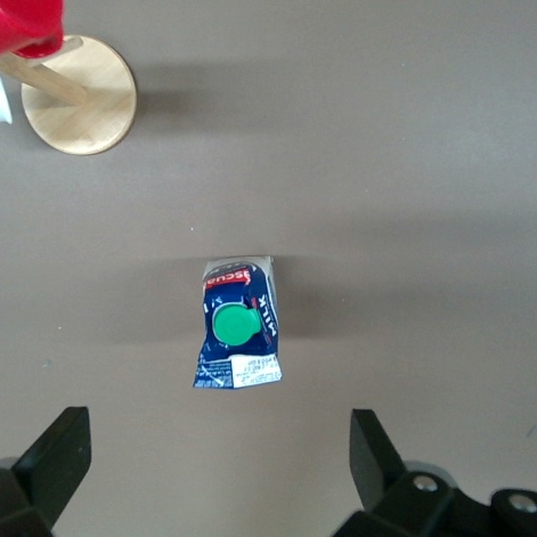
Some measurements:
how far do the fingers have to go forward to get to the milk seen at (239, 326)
Approx. 178 millimeters.
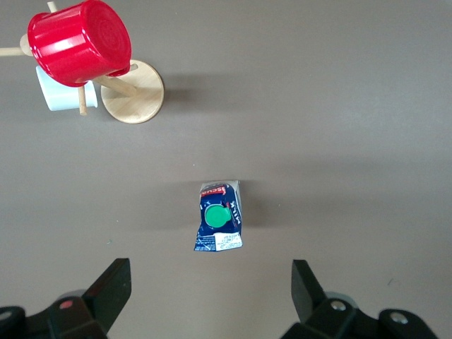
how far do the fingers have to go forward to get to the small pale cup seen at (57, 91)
Approx. 239 millimeters.
